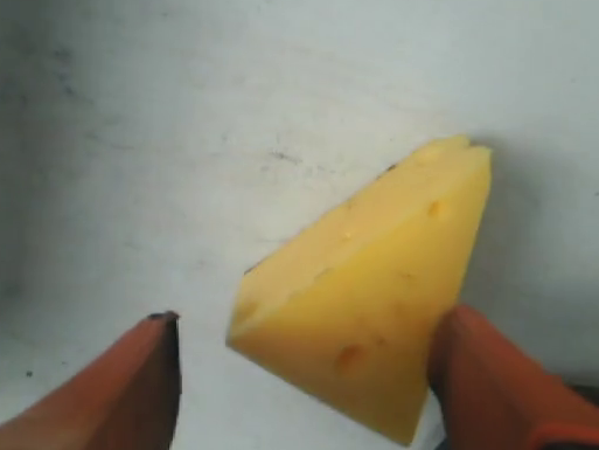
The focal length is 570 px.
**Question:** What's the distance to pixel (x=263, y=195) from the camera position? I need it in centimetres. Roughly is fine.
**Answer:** 16 cm

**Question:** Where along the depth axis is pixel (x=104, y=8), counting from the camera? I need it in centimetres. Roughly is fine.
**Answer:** 15 cm

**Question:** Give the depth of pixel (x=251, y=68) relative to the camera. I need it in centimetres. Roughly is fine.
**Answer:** 15 cm

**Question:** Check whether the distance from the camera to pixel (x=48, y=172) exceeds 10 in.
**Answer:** No

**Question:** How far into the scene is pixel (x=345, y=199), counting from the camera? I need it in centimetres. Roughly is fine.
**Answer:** 16 cm

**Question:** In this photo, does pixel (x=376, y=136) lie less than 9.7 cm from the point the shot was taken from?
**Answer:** No

